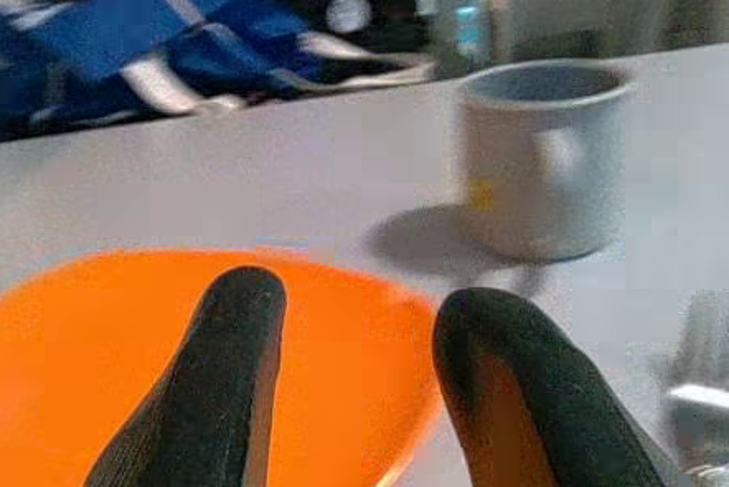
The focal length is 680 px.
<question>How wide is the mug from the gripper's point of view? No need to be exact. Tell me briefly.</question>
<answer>Maybe 71 millimeters.</answer>
